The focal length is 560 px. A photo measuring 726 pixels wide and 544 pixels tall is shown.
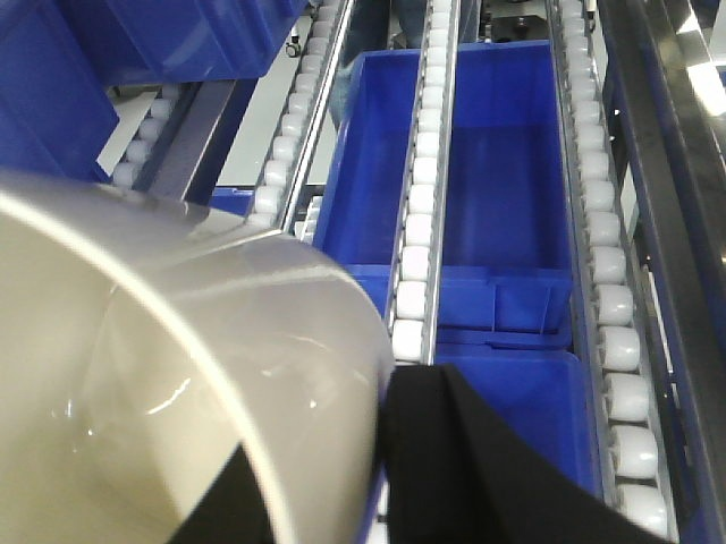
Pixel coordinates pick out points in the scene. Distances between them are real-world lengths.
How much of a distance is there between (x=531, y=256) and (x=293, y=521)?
847 mm

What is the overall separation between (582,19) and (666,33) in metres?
0.10

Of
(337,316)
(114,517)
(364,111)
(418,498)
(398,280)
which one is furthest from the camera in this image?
(364,111)

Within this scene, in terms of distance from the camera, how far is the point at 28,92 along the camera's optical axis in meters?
0.51

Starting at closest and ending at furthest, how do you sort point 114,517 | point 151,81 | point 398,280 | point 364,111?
point 114,517
point 398,280
point 151,81
point 364,111

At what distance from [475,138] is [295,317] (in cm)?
100.5

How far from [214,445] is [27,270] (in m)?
0.06

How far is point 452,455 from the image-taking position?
88 millimetres

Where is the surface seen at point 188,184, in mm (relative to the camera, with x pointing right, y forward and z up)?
(-165, 536, 68)

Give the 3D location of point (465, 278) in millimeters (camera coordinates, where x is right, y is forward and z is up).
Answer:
(128, 698, -29)

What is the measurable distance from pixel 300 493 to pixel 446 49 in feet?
2.12

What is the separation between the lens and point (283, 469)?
0.07 metres

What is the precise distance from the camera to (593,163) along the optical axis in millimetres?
506

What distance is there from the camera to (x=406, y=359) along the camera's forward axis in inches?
16.60

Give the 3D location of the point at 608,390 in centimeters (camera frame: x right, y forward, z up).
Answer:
(16.8, 38.6, -9.2)

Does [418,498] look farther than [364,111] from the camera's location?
No

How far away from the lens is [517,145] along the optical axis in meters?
1.02

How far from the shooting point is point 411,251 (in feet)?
1.57

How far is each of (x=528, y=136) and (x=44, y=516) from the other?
1.00 metres

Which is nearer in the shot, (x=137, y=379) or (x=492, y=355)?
(x=137, y=379)

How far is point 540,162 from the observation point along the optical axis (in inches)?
38.71

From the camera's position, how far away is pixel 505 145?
1022 mm

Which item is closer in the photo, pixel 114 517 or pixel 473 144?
pixel 114 517
